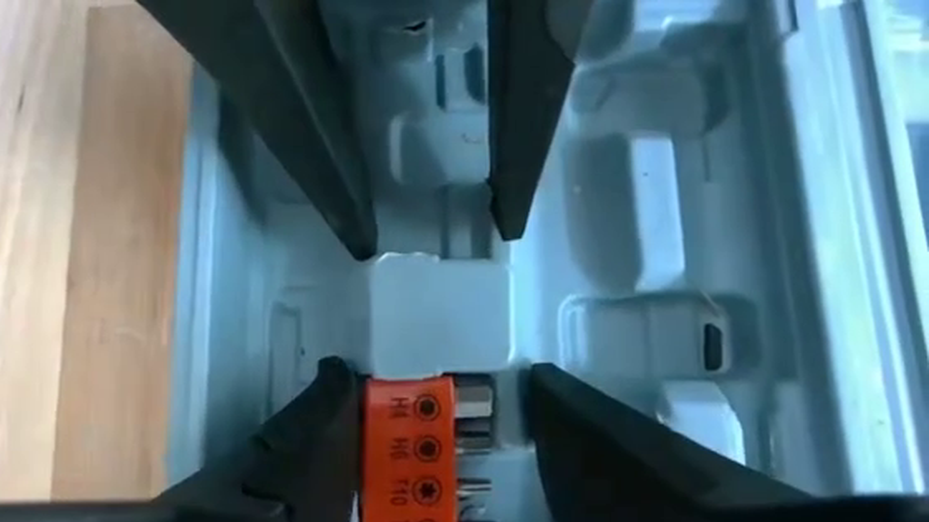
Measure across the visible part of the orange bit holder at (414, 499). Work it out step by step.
Real size ≈ 1.6 cm
Opposite edges: (361, 486), (456, 486)
Size in the image = 456 - 361 = 95 px
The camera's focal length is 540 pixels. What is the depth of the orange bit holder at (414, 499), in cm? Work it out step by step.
Depth = focal length × real size / size in the image = 540 × 1.6 / 95 = 9.1 cm
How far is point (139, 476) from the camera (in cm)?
9.7
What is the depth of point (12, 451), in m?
0.098
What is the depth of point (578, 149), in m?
0.106
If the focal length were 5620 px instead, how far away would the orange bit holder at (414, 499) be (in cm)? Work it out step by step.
Depth = focal length × real size / size in the image = 5620 × 1.6 / 95 = 94.7 cm
